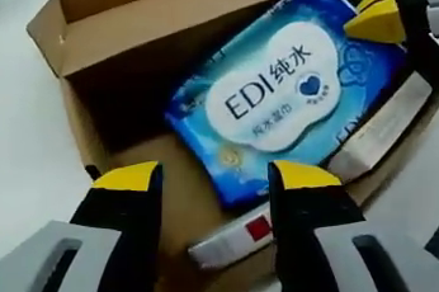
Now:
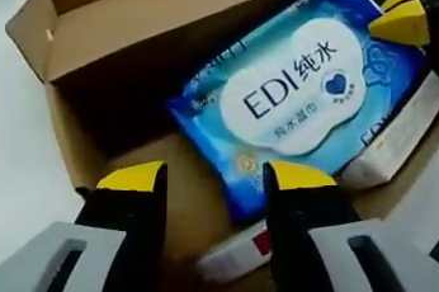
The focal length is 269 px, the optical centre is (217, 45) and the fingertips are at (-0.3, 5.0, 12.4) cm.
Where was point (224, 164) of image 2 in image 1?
[209, 159]
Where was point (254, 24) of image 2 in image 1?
[234, 32]
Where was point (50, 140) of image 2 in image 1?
[62, 132]
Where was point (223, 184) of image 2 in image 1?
[210, 177]
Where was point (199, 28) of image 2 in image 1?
[194, 33]
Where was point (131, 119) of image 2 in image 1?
[133, 119]
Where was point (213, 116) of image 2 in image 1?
[200, 116]
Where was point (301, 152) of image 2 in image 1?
[278, 149]
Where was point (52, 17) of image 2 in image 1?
[63, 24]
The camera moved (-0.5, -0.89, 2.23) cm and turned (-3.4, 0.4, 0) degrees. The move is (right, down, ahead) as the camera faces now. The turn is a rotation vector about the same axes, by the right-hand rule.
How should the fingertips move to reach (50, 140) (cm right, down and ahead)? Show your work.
Same point in image 1: (62, 132)
Lens distortion: too large to triangulate
Estimated depth ~ 18.8 cm
Right of the camera ~ -14.4 cm
Down from the camera ~ 8.2 cm
From the fingertips = (right, down, depth) - fingertips = (-14.4, 8.2, 18.8) - (-0.3, 5.0, 12.4) = (-14.1, 3.2, 6.4) cm
Between the fingers? no
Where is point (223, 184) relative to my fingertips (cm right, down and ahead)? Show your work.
Same point in image 1: (210, 177)
Lens distortion: too large to triangulate
Estimated depth ~ 15.3 cm
Right of the camera ~ 0.4 cm
Down from the camera ~ 8.8 cm
From the fingertips = (right, down, depth) - fingertips = (0.4, 8.8, 15.3) - (-0.3, 5.0, 12.4) = (0.7, 3.8, 2.9) cm
Between the fingers? no
